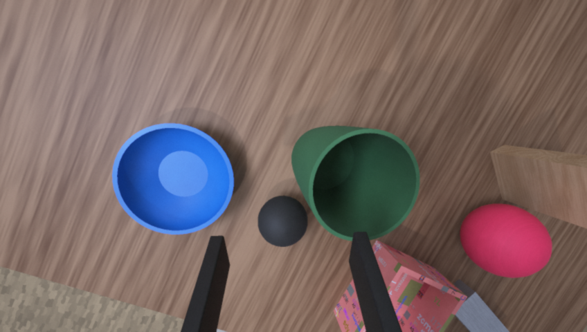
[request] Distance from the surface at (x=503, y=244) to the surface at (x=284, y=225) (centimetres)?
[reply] 18.6
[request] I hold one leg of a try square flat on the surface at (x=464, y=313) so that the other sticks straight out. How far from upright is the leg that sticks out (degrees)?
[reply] 0
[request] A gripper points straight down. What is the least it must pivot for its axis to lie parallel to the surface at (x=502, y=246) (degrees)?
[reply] 40
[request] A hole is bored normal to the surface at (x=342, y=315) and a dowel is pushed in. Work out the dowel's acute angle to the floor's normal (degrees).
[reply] 90
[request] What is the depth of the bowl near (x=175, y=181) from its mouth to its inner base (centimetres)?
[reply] 2.4
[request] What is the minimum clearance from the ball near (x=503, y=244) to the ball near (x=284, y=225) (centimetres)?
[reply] 15.3
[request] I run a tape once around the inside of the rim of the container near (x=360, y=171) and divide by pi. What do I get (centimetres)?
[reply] 6.0
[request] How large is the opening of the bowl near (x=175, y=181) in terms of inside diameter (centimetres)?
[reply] 8.1
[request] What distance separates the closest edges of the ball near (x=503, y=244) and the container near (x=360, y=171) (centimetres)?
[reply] 11.9
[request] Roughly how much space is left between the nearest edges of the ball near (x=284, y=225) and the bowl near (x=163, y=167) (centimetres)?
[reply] 2.7
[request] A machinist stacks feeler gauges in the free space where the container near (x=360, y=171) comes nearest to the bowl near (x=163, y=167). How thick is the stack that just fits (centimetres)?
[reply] 4.7
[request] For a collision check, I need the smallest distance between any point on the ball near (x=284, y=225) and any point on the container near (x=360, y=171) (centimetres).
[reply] 1.1
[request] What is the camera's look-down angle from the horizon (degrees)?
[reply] 76
